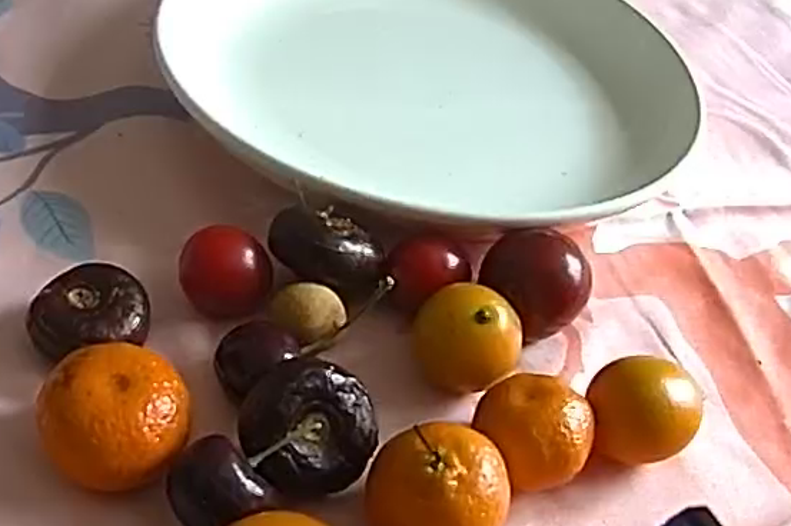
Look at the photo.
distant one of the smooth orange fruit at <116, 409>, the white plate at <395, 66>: white plate
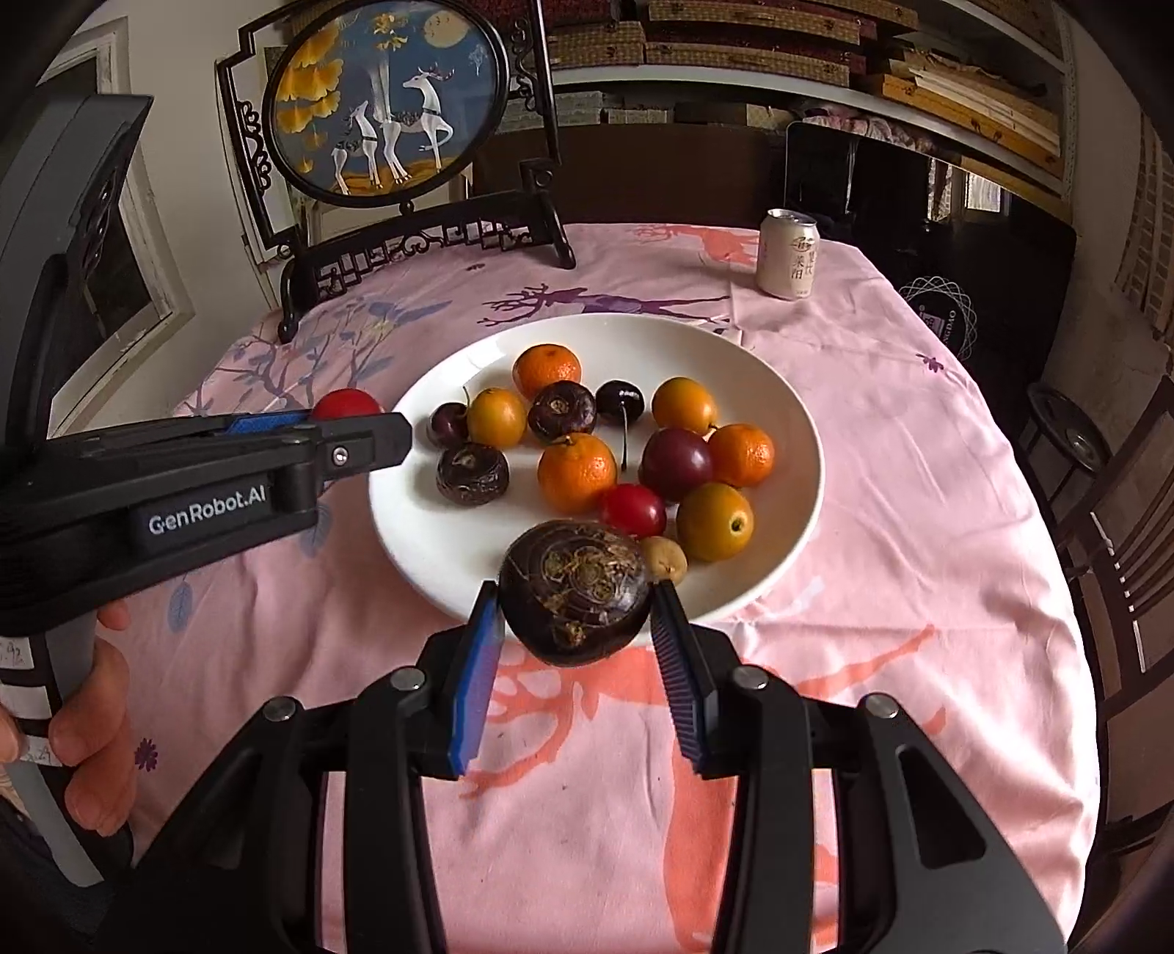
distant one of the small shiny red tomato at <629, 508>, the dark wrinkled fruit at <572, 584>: small shiny red tomato
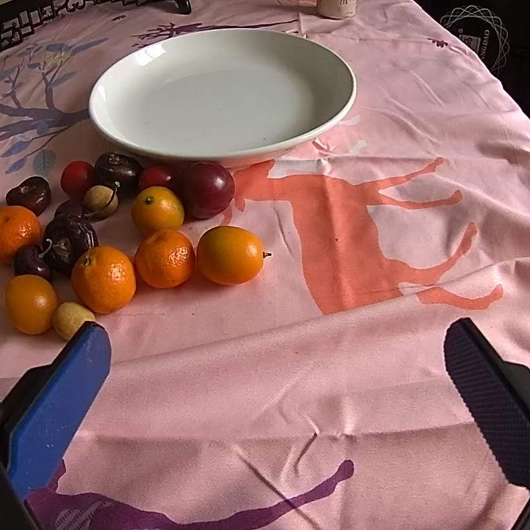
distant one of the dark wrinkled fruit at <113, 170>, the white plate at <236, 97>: white plate
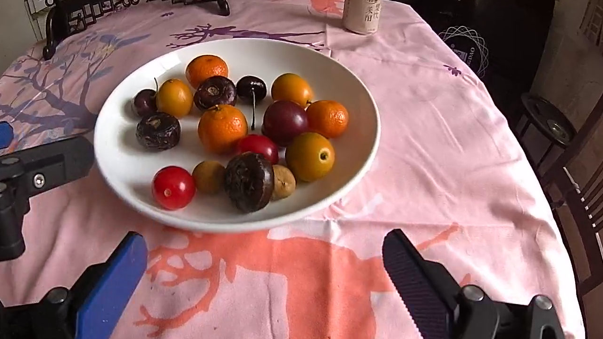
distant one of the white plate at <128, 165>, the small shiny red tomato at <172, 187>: white plate
